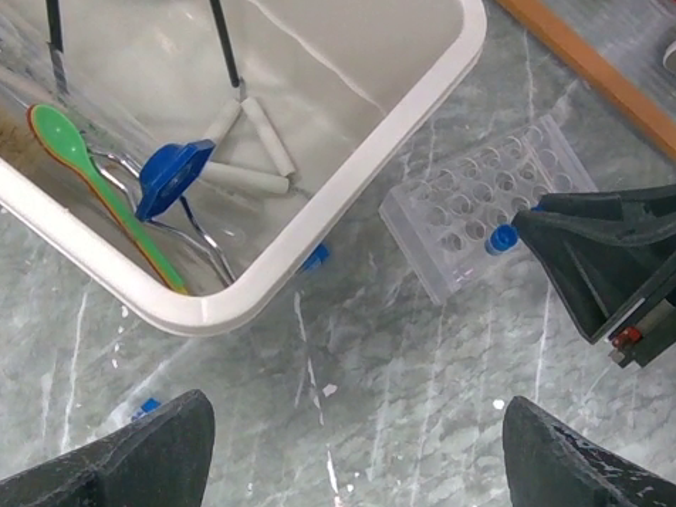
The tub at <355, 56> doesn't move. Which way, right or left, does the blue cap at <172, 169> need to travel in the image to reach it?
Right
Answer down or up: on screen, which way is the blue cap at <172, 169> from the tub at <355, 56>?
Down
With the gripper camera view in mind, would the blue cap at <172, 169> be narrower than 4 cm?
Yes
